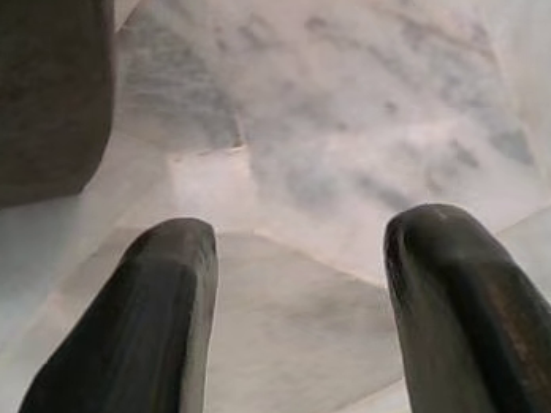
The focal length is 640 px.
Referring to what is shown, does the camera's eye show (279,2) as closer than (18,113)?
No

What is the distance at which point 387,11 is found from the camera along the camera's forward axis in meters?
0.727

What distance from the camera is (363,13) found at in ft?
2.373

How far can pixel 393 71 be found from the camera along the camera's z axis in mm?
713

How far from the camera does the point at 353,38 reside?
28.12 inches

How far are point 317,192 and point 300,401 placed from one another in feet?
0.693

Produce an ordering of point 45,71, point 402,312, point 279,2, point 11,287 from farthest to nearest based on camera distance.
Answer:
point 279,2
point 11,287
point 45,71
point 402,312

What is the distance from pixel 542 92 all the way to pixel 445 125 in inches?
5.01

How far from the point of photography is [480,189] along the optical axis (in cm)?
69.7

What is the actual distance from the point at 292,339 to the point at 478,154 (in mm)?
288

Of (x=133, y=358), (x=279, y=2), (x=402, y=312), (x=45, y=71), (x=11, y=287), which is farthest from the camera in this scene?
(x=279, y=2)

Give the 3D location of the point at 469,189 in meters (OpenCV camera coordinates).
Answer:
(0.209, -0.019, 0.696)

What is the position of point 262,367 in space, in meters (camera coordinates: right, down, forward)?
(-0.014, 0.160, 0.636)

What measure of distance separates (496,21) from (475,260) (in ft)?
2.435

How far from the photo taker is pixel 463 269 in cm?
7.9

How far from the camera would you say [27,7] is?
0.250 m

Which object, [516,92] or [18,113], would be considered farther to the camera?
[516,92]

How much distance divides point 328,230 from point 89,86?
372 mm

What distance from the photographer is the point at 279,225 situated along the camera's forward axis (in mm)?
662

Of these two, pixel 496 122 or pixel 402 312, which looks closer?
pixel 402 312

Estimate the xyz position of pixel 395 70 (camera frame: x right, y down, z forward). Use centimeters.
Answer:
(13.4, -15.3, 71.4)

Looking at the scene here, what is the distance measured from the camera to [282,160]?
2.213 ft

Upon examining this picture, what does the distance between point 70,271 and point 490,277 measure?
602 mm
